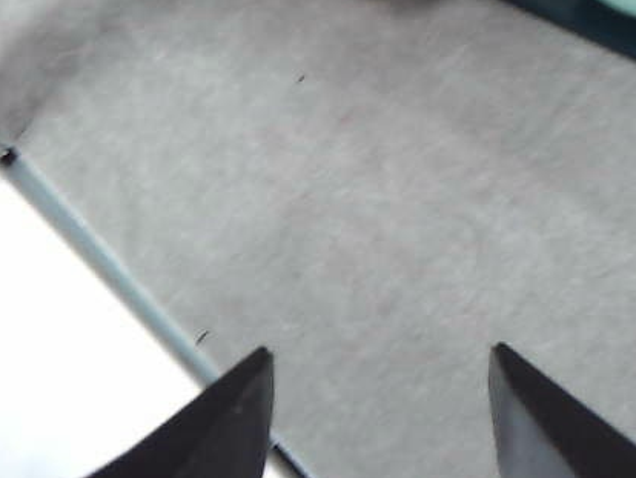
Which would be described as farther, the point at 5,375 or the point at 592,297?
the point at 5,375

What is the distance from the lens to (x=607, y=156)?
0.310 metres

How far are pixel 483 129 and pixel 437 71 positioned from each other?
0.047 metres

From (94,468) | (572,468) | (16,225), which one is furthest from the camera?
(16,225)

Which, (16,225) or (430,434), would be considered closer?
(430,434)

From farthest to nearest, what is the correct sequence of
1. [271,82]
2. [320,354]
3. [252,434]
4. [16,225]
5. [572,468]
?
[16,225], [271,82], [320,354], [252,434], [572,468]

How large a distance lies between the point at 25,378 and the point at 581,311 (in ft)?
0.999

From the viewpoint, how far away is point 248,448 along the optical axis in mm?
107

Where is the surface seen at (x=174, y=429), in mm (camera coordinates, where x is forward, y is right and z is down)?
(95, -19, 25)

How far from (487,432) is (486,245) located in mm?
84

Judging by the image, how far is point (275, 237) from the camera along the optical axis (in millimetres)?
373

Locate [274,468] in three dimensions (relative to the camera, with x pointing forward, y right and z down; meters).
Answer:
(0.333, -0.020, 0.106)

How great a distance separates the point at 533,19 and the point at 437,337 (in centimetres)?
17.4

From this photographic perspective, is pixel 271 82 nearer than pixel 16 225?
Yes

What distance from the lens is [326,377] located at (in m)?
0.334

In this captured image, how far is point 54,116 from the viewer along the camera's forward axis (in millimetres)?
481

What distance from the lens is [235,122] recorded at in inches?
16.22

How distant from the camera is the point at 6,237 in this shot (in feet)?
1.499

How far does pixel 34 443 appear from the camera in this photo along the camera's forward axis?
0.393 meters

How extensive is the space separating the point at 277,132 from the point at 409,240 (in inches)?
4.28

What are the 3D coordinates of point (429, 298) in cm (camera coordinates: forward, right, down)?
(32.4, 5.2, 2.8)

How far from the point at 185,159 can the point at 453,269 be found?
0.183 m

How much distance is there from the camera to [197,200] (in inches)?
15.92
